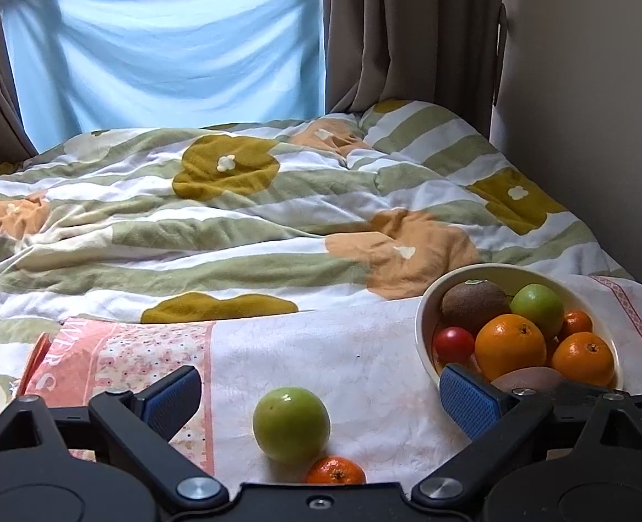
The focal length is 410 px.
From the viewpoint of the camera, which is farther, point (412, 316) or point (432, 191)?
point (432, 191)

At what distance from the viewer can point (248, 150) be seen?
939 mm

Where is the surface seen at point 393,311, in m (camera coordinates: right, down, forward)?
(0.071, 0.049, 0.395)

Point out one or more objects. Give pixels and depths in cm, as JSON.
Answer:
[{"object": "green apple", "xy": [291, 424], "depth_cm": 24.7}, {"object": "bowl", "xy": [423, 330], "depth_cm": 32.8}, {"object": "small mandarin", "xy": [335, 471], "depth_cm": 23.4}, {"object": "floral quilt", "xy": [217, 226], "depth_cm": 78.9}]

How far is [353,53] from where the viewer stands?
1155 millimetres

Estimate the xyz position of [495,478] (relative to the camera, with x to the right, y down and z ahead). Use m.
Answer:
(0.033, 0.041, 0.065)

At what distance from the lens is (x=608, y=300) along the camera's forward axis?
0.388m

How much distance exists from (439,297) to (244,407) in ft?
0.645

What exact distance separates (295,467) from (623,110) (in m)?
1.079

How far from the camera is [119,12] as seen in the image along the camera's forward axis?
1099mm

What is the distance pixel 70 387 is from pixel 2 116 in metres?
1.302

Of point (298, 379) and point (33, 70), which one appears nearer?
point (298, 379)

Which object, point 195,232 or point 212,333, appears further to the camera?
point 195,232

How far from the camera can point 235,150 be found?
949 mm

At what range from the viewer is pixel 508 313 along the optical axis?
33.6cm

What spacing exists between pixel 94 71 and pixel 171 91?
1.014 ft

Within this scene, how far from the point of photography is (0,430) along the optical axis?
6.8cm

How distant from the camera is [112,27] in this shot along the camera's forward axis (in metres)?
1.122
